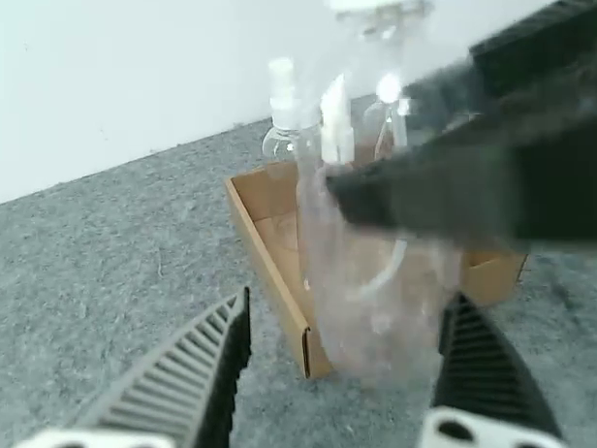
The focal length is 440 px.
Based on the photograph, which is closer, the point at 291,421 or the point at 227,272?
the point at 291,421

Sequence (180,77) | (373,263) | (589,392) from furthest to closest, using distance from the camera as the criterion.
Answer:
(180,77) > (589,392) > (373,263)

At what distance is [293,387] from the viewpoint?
0.259 m

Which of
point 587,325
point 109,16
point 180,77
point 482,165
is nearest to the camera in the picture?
point 482,165

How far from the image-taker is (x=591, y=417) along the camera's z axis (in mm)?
234

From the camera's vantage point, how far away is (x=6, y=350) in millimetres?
295

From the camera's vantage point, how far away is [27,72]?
14.84 inches

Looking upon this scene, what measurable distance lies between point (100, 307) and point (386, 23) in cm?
29.3

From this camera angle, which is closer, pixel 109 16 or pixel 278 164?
pixel 278 164

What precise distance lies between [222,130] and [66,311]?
0.858 ft

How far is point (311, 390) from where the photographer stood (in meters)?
0.257

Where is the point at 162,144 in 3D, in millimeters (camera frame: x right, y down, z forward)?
(-147, -85, 472)

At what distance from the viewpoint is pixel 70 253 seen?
0.363m

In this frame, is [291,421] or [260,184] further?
[260,184]

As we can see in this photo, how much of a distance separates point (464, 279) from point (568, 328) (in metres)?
0.082

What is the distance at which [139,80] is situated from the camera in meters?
0.426

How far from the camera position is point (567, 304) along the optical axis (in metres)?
0.287

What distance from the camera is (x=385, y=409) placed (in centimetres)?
24.6

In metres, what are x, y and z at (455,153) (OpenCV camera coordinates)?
(0.024, -0.011, 0.066)

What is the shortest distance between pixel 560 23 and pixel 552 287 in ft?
0.802

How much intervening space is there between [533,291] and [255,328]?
0.189 metres

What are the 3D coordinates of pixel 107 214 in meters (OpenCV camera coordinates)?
(-0.174, -0.008, 0.398)

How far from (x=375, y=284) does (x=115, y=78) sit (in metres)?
0.383
